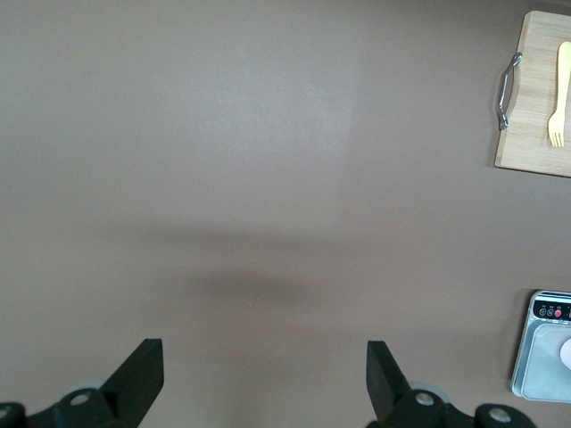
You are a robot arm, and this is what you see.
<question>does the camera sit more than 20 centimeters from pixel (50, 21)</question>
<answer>Yes.</answer>
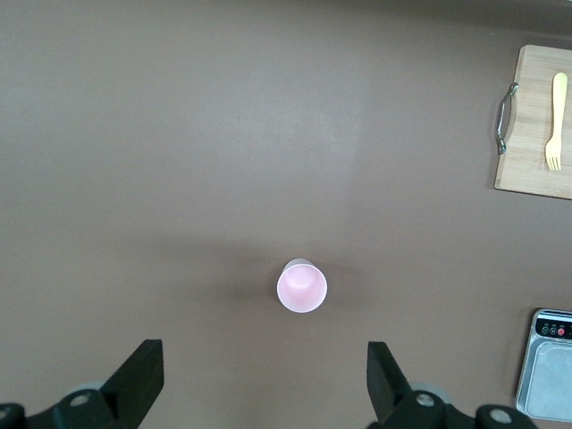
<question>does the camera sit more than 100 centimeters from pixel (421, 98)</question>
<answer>No.</answer>
